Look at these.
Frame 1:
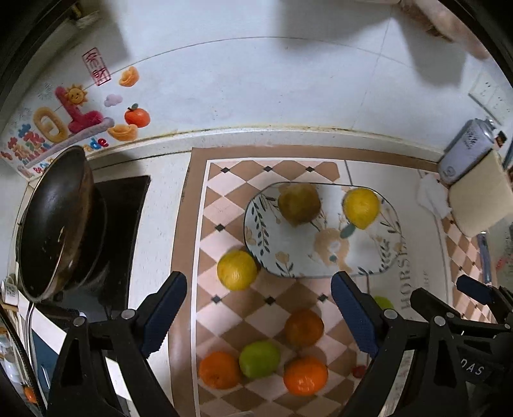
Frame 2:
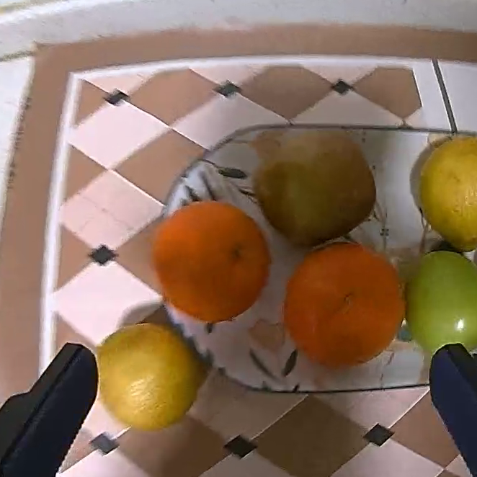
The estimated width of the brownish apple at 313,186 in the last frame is 6 cm.
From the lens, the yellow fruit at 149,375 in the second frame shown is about 20 cm away.
